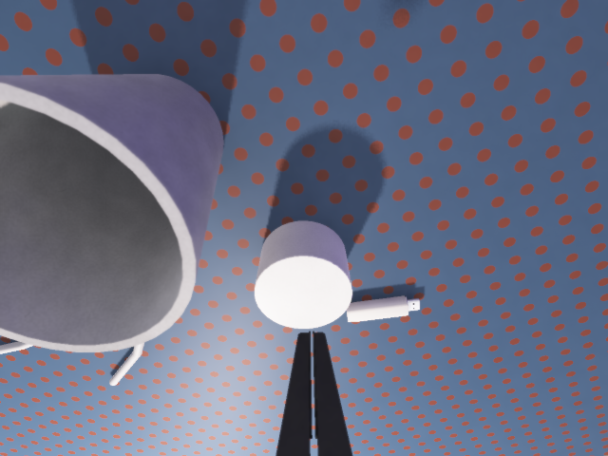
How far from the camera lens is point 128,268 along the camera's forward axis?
0.378ft

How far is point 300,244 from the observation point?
15.2 cm

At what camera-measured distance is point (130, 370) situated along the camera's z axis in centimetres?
23.4

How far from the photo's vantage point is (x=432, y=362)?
22.9 cm

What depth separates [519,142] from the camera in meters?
0.15

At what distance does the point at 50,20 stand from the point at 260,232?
117 millimetres

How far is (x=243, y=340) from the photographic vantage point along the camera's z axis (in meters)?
0.22

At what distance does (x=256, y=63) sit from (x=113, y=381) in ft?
0.74

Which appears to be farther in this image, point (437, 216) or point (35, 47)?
point (437, 216)

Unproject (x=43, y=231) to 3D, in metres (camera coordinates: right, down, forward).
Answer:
(-0.085, 0.001, 0.109)

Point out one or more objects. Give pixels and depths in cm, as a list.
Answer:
- cup [95,212]: 12.7 cm
- plug [381,308]: 19.2 cm
- cylinder [303,275]: 15.0 cm

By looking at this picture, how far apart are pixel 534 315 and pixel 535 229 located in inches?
2.60

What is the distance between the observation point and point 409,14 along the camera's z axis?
0.406 feet

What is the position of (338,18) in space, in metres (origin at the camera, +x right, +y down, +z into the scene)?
(0.013, -0.077, 0.124)

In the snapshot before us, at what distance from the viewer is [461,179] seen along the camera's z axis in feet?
0.52

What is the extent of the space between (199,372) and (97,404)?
92 millimetres

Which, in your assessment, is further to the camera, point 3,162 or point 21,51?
point 21,51

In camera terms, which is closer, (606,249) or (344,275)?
(344,275)
